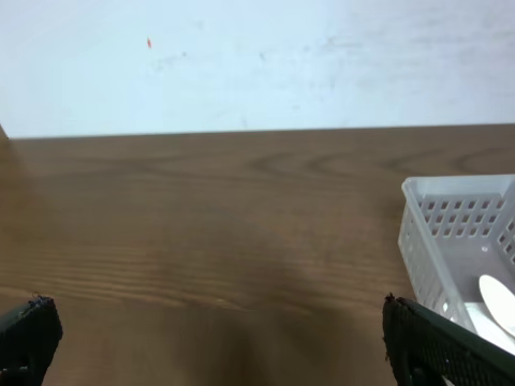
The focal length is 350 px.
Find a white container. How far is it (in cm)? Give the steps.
Position in the image: (480, 219)
Edges: (477, 176), (477, 301)
Size in the image = 301 − 176 = 125 px
Real size ≈ 12.9 cm
Distance from the camera = focal length × real size ÷ size in the image = 350 × 12.9 ÷ 125 = 36.1 cm
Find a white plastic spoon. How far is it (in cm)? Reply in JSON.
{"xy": [504, 306], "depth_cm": 33.1}
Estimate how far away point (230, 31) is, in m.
0.526
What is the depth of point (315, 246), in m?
0.430
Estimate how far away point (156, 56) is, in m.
0.568
